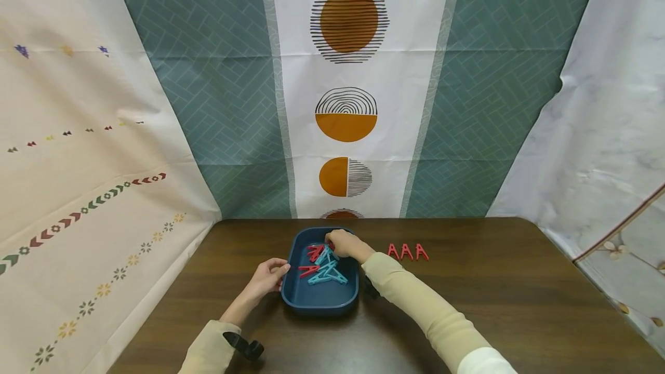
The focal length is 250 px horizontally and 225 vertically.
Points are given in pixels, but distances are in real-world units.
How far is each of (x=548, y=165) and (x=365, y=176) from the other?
0.479 metres

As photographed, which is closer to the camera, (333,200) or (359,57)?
(359,57)

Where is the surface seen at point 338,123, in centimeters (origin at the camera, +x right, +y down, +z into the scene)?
(0.6, -17.8, 61.2)

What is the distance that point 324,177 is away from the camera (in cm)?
69.9

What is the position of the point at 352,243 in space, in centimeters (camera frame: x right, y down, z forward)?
(3.6, 13.8, 54.6)

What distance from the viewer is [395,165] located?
0.664 meters

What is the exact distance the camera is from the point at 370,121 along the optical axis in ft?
1.970

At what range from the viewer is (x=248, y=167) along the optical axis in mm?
653

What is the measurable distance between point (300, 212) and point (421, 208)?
38.0cm

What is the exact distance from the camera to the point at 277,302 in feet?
1.819

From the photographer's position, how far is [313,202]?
0.760 meters

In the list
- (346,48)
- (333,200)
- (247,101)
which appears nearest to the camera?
(346,48)

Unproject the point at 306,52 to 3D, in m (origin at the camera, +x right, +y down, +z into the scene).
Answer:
(-0.060, -0.304, 0.497)

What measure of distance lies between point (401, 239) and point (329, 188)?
0.270 metres

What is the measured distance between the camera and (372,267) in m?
0.467

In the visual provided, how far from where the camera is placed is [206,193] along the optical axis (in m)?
0.695

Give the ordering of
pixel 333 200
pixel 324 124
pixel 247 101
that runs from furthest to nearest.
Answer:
1. pixel 333 200
2. pixel 324 124
3. pixel 247 101

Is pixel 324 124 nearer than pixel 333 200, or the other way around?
pixel 324 124

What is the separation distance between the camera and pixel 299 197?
755mm

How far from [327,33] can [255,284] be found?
1.854 ft

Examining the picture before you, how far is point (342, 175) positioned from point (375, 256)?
11.18 inches

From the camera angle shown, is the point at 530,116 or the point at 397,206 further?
the point at 397,206

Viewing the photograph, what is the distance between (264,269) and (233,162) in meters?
0.313
